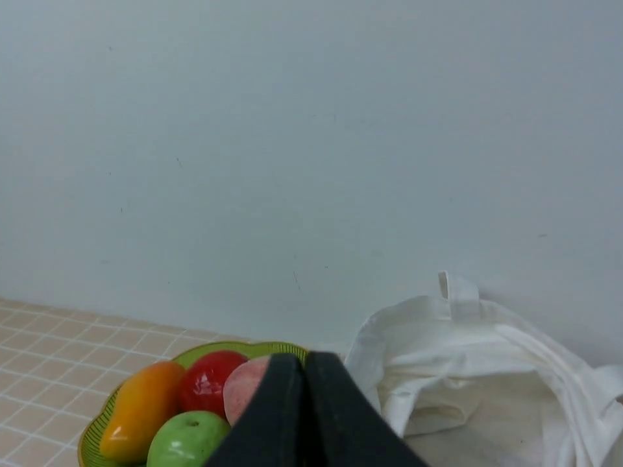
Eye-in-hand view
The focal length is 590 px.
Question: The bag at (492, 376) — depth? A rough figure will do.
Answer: 0.50 m

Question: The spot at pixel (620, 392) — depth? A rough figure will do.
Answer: 0.43 m

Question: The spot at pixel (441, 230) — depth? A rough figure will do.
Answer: 0.59 m

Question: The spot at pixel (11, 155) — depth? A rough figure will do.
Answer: 0.78 m

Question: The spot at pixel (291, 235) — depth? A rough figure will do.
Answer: 0.66 m

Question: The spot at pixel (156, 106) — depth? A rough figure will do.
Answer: 0.65 m

